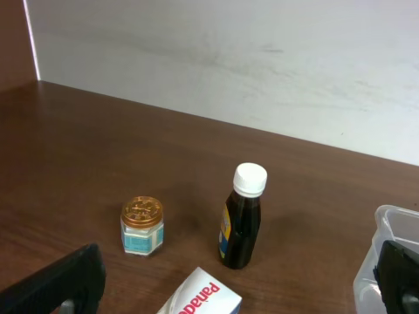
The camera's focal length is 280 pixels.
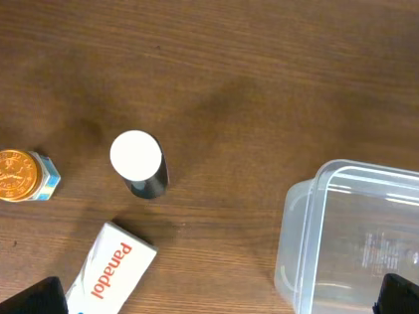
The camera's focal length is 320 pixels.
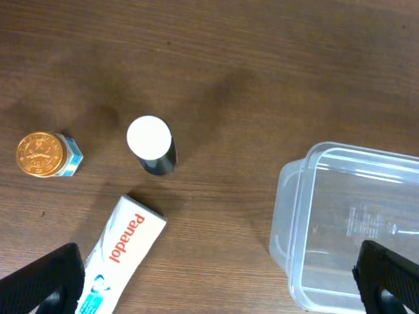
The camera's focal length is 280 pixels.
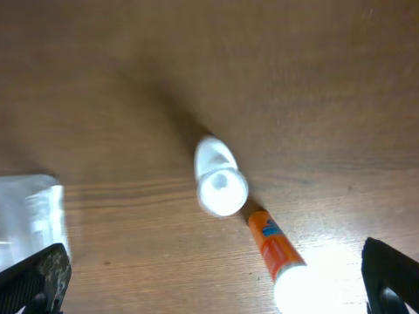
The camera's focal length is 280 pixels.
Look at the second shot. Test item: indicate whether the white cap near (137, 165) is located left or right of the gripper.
left
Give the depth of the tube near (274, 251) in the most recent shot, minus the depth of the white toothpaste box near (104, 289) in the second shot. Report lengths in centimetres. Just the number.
-4
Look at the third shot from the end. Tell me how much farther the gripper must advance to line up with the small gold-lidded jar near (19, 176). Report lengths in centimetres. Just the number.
15
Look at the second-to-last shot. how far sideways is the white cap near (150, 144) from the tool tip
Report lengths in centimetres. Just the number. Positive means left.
5
